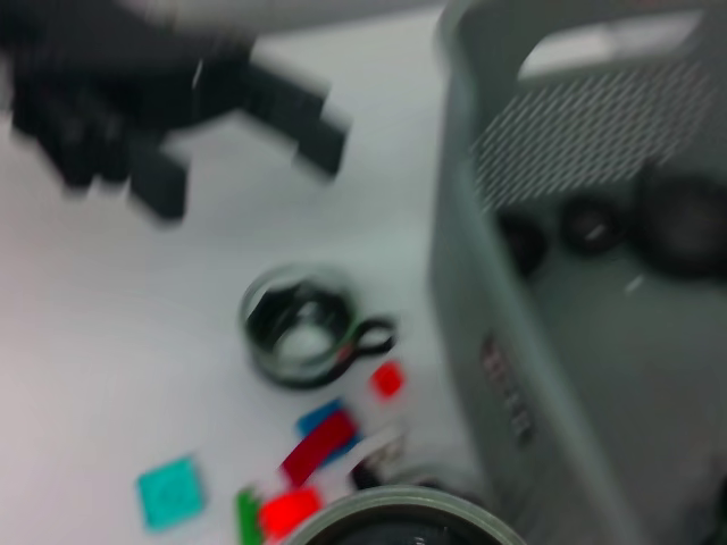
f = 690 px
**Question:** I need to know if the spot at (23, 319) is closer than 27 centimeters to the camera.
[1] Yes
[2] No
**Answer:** [2] No

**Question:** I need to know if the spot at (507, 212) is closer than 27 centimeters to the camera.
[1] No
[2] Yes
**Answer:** [1] No

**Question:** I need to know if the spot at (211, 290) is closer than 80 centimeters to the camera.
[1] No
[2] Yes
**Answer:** [2] Yes

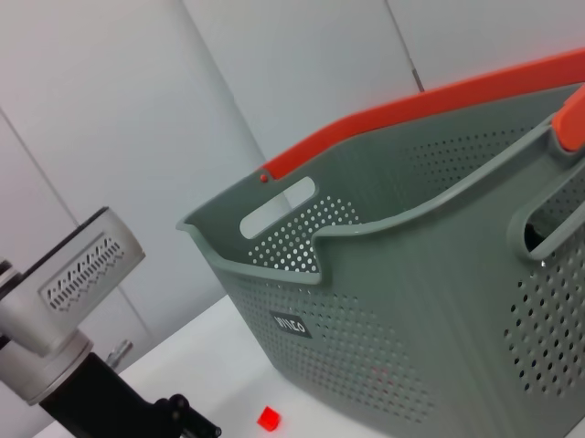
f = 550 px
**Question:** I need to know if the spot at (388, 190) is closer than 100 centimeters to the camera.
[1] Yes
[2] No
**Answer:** [1] Yes

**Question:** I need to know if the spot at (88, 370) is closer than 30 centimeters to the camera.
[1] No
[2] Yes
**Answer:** [1] No

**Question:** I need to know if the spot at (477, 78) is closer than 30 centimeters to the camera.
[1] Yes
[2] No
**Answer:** [2] No

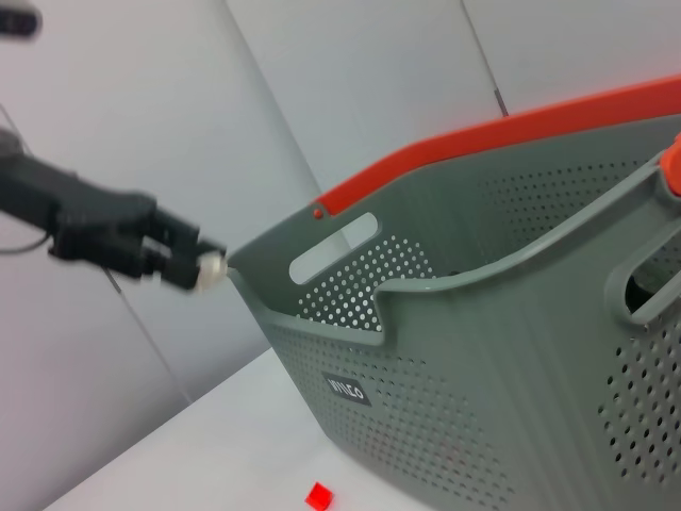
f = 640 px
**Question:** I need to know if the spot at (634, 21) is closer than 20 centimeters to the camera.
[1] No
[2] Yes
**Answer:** [1] No

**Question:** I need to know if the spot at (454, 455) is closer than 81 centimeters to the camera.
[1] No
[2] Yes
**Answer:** [2] Yes

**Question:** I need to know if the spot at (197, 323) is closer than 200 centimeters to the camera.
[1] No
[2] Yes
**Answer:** [2] Yes

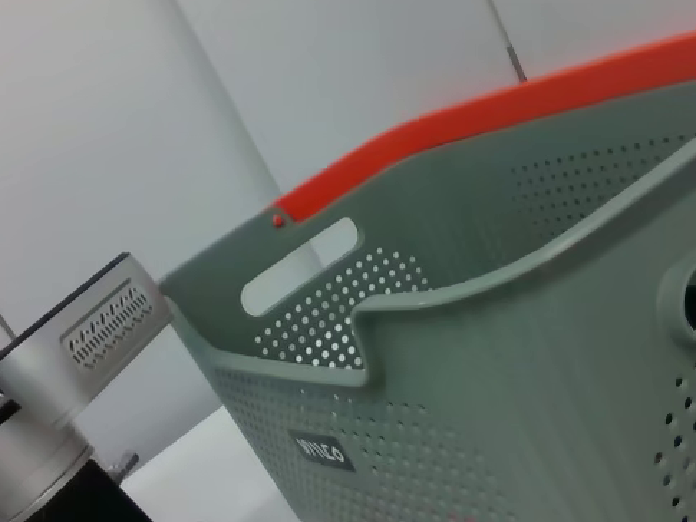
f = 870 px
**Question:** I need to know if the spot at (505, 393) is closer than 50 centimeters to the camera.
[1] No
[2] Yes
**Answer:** [2] Yes

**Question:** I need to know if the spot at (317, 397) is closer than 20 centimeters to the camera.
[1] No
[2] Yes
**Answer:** [1] No

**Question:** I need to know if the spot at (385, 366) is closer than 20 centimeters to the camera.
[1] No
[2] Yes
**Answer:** [1] No

